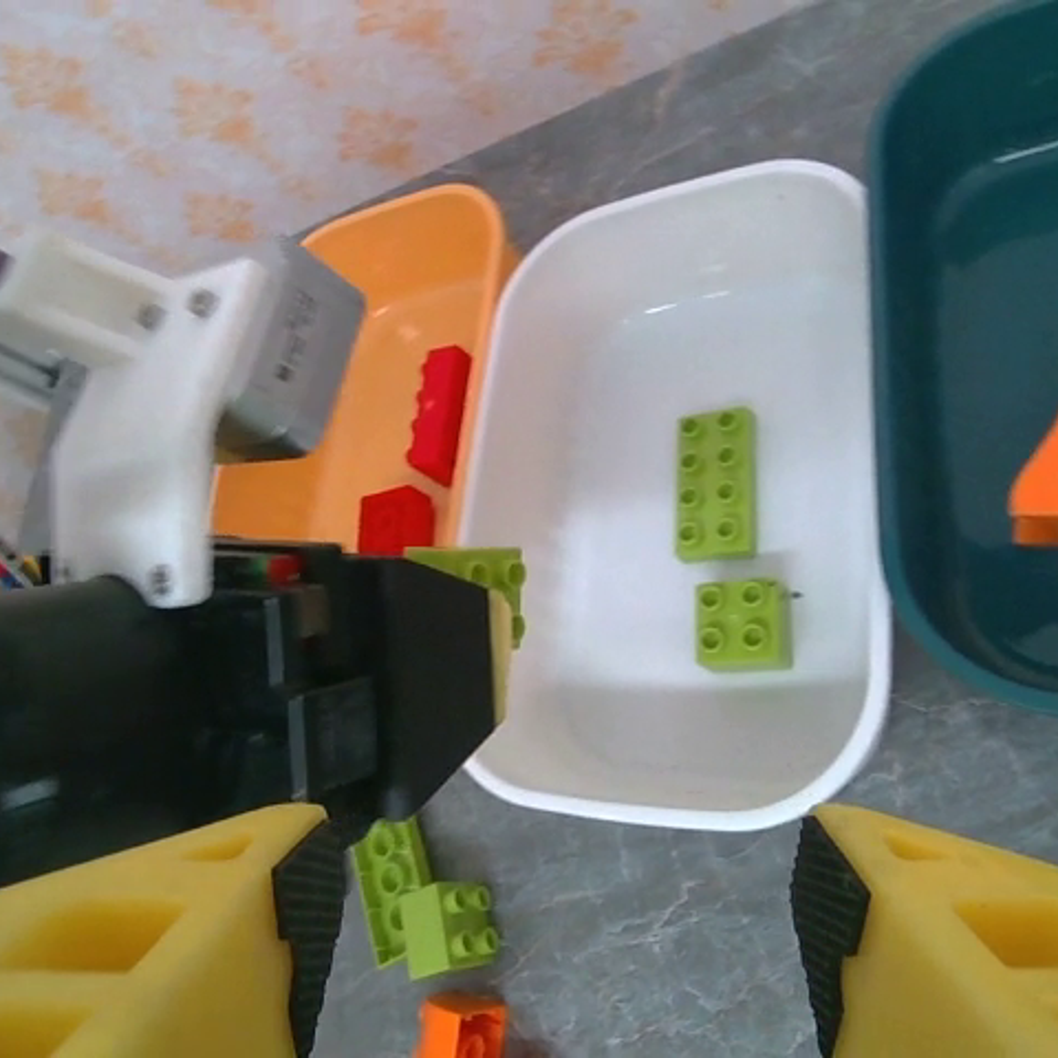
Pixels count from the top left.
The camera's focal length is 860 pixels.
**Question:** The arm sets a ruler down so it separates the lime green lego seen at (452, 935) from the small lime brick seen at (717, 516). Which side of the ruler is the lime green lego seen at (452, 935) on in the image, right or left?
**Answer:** left

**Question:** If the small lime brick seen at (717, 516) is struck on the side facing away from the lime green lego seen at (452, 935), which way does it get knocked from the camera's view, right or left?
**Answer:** left

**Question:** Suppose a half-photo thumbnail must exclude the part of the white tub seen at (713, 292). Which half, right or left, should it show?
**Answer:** left

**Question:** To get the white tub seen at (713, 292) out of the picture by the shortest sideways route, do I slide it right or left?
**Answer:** right

